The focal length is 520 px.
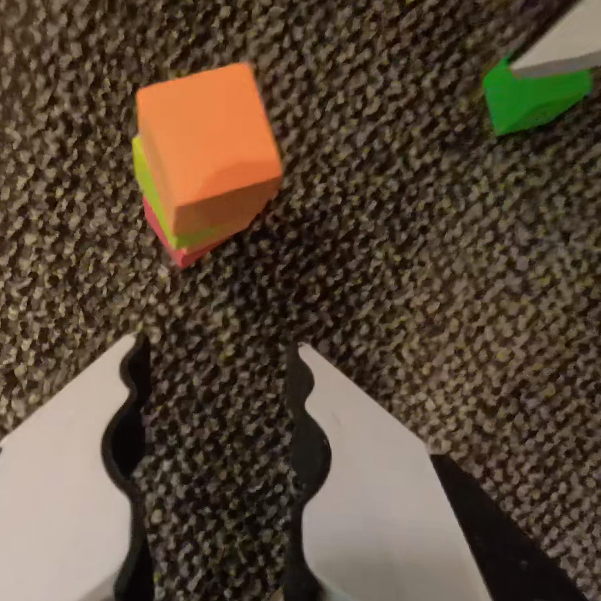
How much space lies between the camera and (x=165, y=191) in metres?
0.122

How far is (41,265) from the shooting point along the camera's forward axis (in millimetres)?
200

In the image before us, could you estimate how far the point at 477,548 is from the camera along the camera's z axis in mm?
74

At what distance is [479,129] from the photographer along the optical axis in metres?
0.254

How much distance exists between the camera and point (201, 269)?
215 millimetres

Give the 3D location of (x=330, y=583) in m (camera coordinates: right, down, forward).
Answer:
(0.004, 0.038, 0.065)

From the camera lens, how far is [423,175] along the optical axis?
0.803ft

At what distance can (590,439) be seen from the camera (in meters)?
0.243

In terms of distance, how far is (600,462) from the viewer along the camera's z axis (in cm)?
24.2

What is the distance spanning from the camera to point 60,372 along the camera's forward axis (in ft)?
0.639
